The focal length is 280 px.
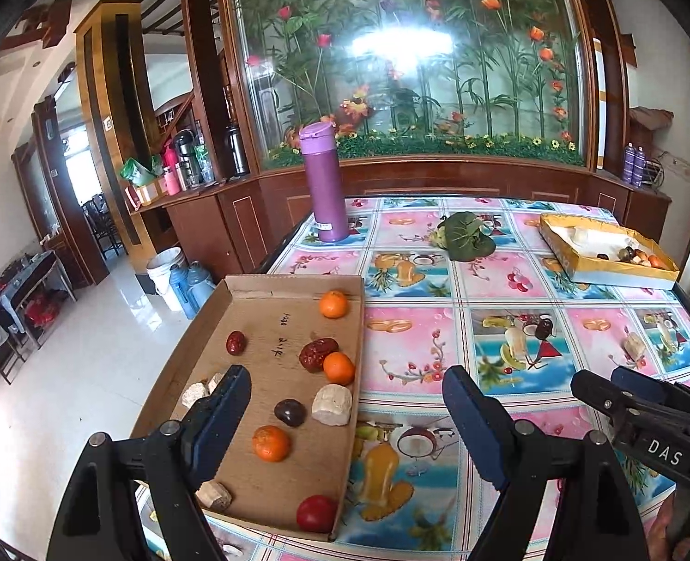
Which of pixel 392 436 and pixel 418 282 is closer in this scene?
pixel 392 436

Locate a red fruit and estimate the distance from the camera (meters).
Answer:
(317, 513), 0.147 meters

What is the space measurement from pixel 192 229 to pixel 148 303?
977 mm

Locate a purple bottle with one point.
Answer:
(323, 183)

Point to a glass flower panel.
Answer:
(417, 72)

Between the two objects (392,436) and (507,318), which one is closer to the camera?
(392,436)

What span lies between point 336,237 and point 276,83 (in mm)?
1148

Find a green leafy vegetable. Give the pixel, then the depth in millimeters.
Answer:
(465, 238), 424 millimeters

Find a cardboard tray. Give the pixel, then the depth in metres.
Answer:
(251, 302), 0.391 metres

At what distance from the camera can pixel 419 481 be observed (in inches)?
7.07

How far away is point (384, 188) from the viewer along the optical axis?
1.310m

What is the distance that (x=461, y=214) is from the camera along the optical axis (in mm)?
420

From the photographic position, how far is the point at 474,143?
1.143 m

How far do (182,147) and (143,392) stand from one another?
4.819 ft

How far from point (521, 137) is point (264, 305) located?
143.1 cm

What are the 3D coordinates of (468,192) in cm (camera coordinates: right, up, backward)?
(58.7, 42.5, -122.5)

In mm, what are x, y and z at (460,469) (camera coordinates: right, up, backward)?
(94, -153, -180)

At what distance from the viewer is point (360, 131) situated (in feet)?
4.115

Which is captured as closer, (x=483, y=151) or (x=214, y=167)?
(x=483, y=151)

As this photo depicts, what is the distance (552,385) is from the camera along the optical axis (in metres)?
0.220

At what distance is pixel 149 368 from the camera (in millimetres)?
1340

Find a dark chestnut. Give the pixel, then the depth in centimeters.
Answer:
[289, 411], 22.7 centimeters

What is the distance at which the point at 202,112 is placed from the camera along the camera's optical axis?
1.212 metres
